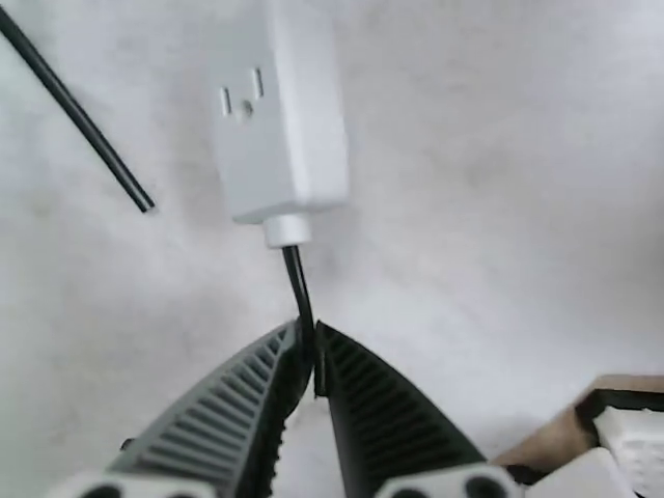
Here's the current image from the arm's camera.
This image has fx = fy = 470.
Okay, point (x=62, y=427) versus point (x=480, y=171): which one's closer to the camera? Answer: point (x=480, y=171)
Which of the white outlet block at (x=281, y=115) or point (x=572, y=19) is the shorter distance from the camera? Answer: the white outlet block at (x=281, y=115)
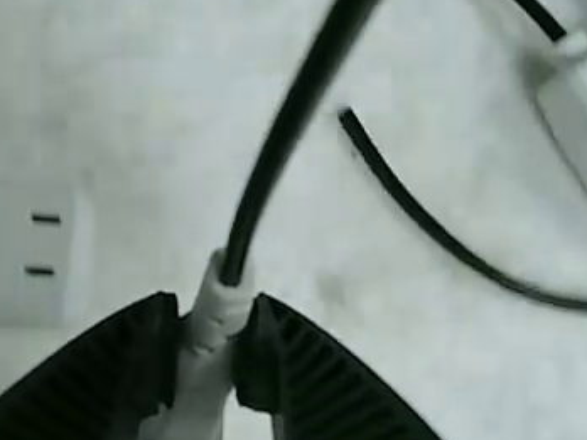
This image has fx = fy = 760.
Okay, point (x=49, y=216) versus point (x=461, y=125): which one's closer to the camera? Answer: point (x=49, y=216)
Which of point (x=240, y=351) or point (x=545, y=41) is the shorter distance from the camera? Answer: point (x=240, y=351)
